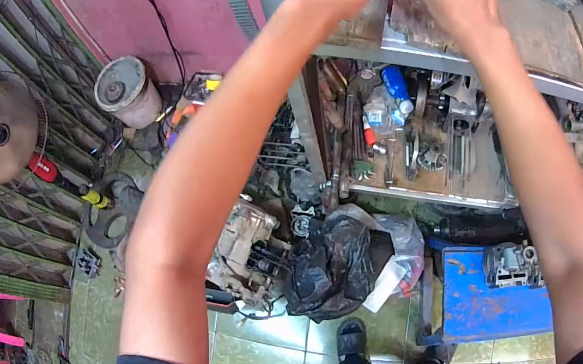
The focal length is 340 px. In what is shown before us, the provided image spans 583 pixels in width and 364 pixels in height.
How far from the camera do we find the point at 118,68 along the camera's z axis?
1479 millimetres

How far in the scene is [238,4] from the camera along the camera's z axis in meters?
0.349

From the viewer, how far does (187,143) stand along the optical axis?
0.815 feet

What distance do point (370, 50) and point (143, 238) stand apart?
13.63 inches

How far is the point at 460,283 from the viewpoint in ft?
2.651

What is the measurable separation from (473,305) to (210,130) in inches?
33.23

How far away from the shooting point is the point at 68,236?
1.540 m

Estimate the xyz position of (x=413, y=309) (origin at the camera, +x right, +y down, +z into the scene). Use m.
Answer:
(0.479, 0.527, 1.240)

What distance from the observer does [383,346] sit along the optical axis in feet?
3.970

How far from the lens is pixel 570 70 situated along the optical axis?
1.085ft

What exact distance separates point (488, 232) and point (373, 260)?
473 millimetres

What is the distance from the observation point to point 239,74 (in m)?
0.259

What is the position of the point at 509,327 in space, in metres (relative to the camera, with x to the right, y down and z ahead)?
(0.594, 0.423, 0.737)

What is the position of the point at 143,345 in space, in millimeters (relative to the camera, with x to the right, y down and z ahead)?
(-110, 115, 205)

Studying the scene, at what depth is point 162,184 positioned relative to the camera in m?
0.243
